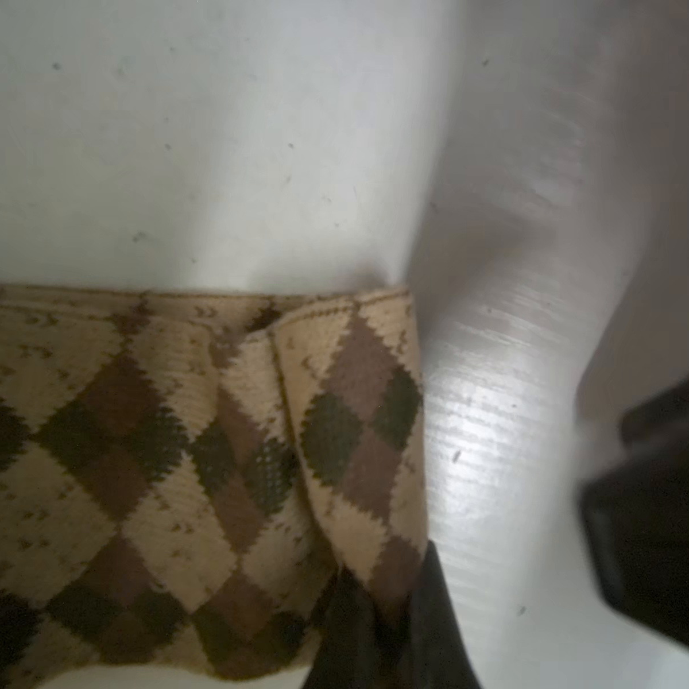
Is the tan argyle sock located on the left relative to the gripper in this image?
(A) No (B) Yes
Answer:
(B)
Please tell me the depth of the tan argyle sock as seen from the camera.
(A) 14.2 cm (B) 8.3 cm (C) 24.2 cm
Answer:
(B)
